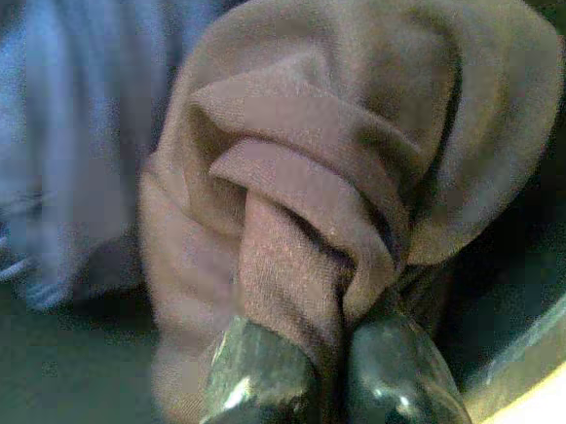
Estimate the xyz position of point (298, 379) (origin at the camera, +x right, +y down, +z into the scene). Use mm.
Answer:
(2, 24, 56)

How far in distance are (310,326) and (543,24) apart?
80 millimetres

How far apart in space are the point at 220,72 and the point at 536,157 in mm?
68

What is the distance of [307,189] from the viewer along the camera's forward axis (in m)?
0.065

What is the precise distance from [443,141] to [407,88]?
1.3cm

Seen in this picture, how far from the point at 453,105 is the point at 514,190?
0.074 feet

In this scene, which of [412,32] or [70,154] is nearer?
[412,32]

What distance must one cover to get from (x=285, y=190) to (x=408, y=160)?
25 mm

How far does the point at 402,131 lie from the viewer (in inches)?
2.95

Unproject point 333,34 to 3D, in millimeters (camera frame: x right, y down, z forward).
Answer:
(10, -34, 77)

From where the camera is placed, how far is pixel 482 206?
84 millimetres

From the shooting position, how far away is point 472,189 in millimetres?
82

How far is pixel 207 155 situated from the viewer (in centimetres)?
8.3

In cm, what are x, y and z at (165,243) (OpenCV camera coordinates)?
(-3.1, 0.8, 10.6)

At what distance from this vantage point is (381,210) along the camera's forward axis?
6.8 centimetres

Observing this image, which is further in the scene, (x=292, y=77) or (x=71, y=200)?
(x=71, y=200)

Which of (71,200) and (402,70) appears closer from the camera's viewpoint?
(402,70)

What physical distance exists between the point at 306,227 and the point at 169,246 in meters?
0.053

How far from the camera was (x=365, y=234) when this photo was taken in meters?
0.062

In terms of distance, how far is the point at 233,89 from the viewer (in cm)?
7.6

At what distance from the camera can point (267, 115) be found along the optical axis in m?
0.071
